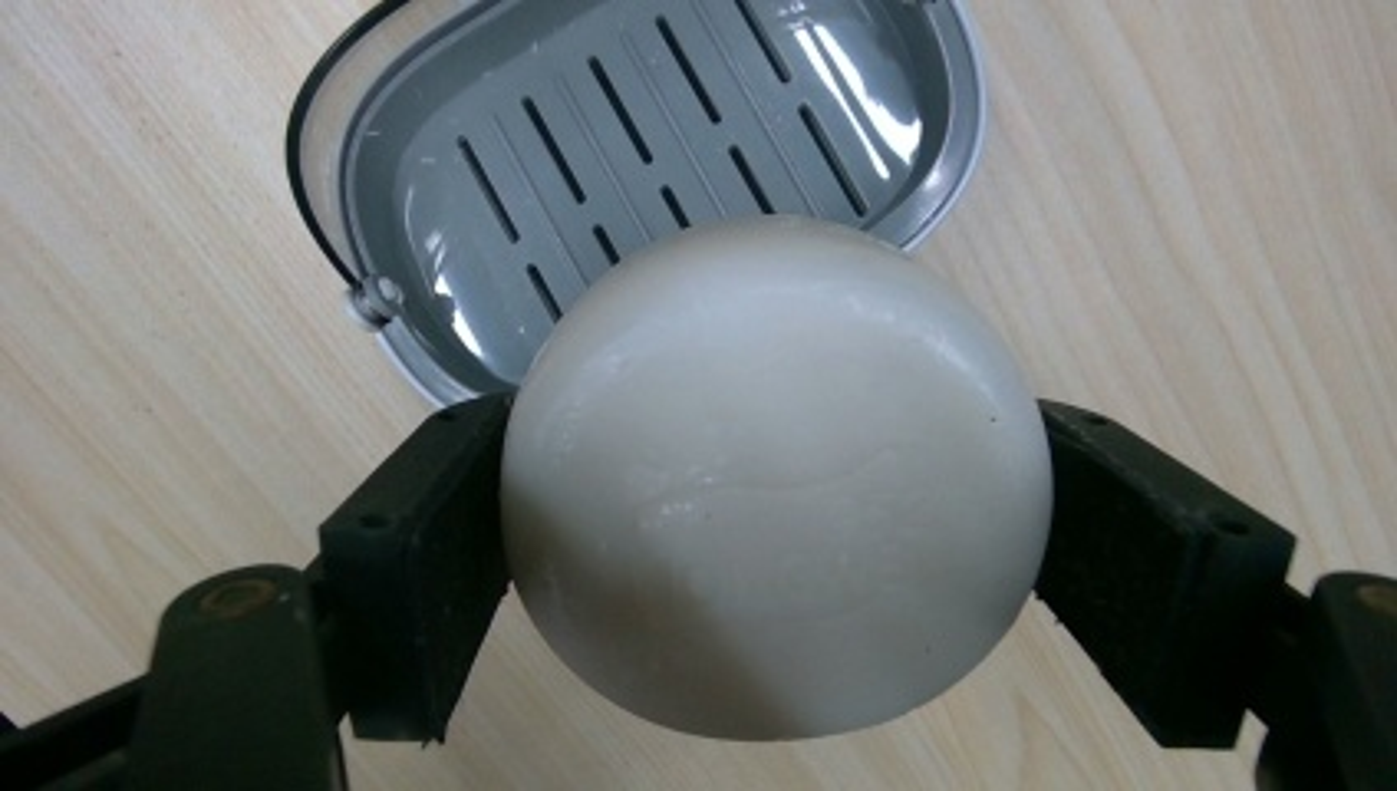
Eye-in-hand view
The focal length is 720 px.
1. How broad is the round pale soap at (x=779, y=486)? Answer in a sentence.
From the image, the width of the round pale soap at (x=779, y=486) is estimated at 61mm.
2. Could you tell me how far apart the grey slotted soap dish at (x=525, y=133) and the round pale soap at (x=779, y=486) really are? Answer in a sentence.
The distance from the grey slotted soap dish at (x=525, y=133) to the round pale soap at (x=779, y=486) is 127mm.
